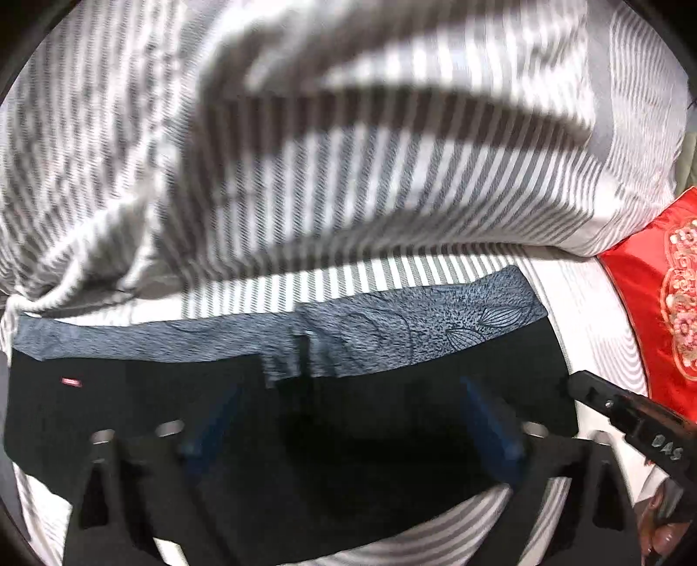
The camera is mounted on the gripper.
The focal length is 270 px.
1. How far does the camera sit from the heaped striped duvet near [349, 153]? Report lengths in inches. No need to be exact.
6 inches
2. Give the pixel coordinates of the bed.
[580, 305]
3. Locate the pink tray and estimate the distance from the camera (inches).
not found
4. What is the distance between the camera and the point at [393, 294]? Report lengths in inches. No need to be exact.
8 inches
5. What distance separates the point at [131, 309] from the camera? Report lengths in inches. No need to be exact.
9 inches
